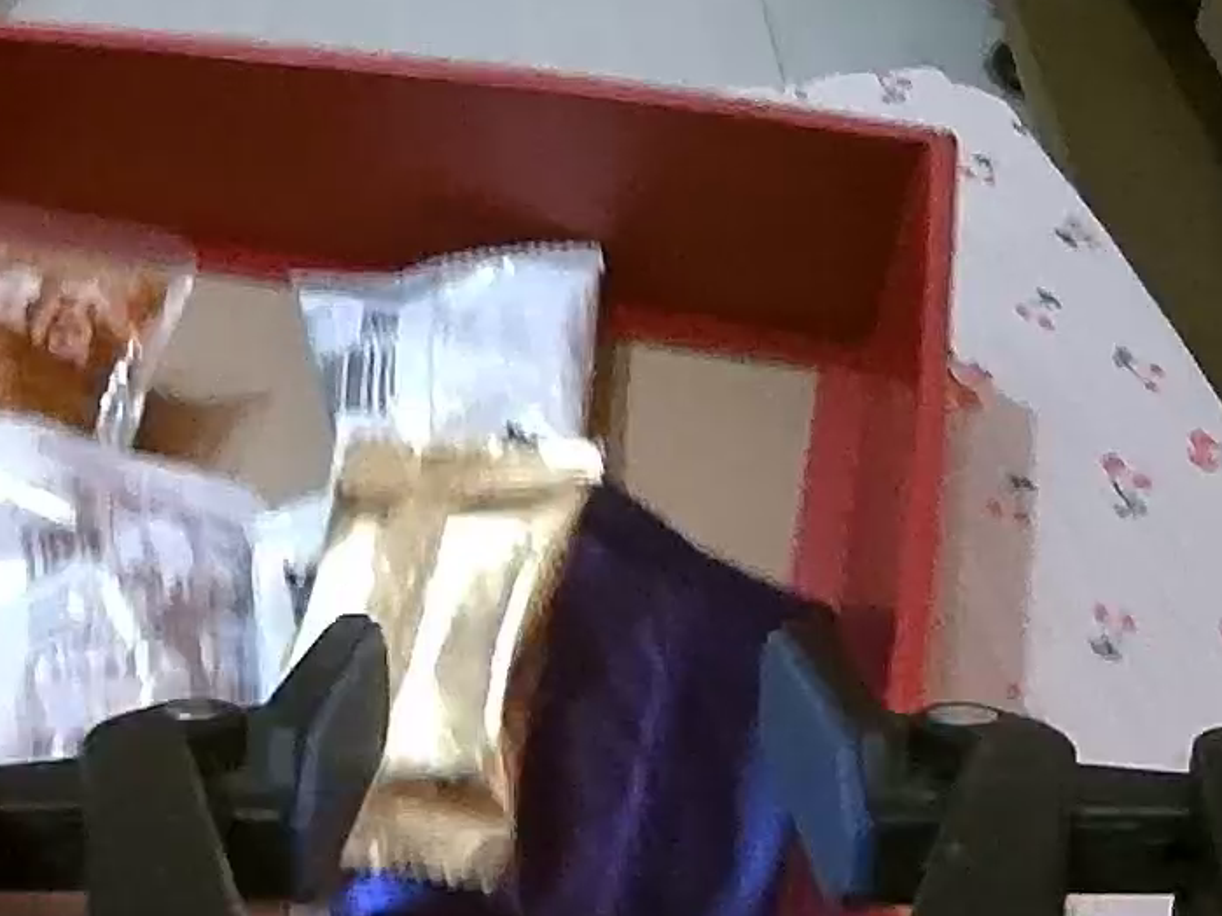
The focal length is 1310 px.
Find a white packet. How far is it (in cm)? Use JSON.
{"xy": [467, 343], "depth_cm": 28.0}
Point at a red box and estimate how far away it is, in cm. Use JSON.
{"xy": [778, 233], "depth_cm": 29.0}
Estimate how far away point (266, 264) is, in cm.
33.2
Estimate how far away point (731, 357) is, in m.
0.31
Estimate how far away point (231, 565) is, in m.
0.24
